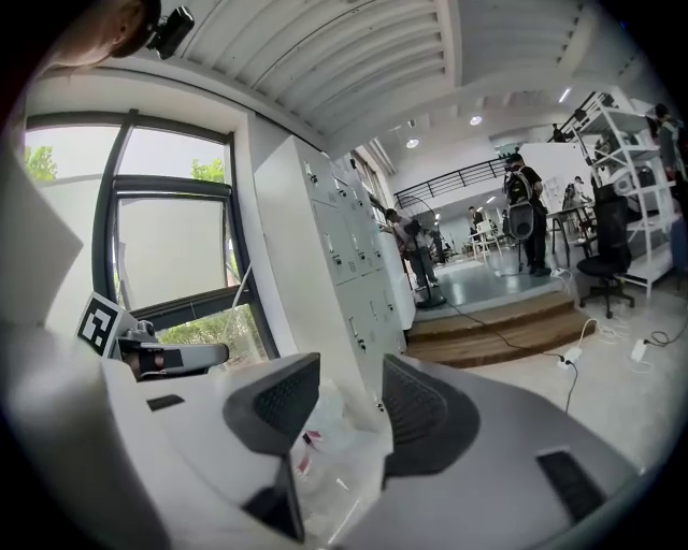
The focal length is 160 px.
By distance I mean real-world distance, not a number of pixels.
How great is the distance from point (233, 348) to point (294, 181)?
1280 mm

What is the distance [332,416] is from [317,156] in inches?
60.99

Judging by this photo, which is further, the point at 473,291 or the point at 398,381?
the point at 473,291

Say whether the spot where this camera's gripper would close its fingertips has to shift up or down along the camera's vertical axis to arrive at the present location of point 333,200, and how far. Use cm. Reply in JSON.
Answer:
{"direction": "up", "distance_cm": 51.7}

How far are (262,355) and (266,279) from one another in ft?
2.21

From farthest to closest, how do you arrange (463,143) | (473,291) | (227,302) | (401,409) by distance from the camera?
(463,143) → (473,291) → (227,302) → (401,409)

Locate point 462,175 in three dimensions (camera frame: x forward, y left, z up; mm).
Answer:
(4626, -4199, 3670)

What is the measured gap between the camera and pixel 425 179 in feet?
17.21

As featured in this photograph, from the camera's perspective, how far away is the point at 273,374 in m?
0.07

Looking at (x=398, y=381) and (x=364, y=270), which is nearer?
(x=398, y=381)

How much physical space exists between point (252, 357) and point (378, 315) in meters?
1.09

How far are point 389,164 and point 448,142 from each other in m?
2.47

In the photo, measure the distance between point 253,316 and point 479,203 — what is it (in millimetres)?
7004

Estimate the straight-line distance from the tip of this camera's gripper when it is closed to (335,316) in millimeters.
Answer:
680

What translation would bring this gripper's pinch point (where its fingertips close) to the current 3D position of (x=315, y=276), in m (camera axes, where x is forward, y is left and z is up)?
(0.684, 0.151, 0.050)

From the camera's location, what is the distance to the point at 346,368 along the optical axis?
0.80 meters

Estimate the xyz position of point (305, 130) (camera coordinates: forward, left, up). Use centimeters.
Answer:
(153.4, 50.3, 175.5)

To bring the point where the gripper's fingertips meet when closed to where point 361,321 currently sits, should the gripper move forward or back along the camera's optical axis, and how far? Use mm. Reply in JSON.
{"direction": "forward", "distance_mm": 786}

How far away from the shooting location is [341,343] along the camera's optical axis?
78.2cm

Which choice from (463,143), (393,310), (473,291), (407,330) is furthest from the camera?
(463,143)

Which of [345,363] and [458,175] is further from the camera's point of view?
[458,175]

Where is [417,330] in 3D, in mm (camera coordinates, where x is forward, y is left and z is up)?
(1649, -766, -595)

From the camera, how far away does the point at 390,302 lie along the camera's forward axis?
140.6cm

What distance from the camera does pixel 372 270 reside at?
1.20m

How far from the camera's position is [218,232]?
1.07 m

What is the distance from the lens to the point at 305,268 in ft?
2.66

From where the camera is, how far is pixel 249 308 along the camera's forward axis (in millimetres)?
1152
